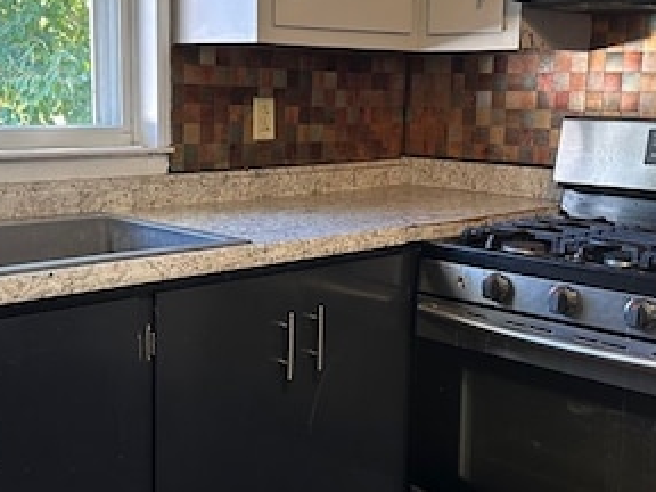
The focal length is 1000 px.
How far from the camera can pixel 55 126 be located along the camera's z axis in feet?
7.61

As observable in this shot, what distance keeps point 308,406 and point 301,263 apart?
0.98 feet

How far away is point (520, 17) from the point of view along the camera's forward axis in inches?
94.0

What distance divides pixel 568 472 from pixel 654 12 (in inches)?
44.9

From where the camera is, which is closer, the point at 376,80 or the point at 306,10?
the point at 306,10

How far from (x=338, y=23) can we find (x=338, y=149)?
0.50m

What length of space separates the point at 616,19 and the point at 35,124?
143 centimetres

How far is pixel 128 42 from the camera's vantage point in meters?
2.42

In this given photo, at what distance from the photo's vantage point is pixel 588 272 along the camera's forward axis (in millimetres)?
1876

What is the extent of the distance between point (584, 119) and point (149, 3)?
3.59 feet

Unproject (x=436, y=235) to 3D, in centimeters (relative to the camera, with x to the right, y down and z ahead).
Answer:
(23, -2, 218)

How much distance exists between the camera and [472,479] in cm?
214

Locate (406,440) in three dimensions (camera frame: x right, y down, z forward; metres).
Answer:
(0.18, 0.44, 2.25)

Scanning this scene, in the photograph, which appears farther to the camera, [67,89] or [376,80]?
[376,80]

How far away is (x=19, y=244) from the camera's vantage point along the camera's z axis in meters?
2.11

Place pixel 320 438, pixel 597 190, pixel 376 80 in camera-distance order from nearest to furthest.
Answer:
1. pixel 320 438
2. pixel 597 190
3. pixel 376 80

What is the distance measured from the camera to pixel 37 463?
5.19 feet

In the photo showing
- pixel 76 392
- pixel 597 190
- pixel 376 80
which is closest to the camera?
pixel 76 392

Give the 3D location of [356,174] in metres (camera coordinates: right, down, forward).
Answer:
(0.08, -0.20, 2.84)

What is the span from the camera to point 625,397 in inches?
72.9

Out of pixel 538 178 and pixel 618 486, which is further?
pixel 538 178

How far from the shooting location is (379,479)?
221 cm

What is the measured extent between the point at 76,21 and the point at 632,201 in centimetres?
138
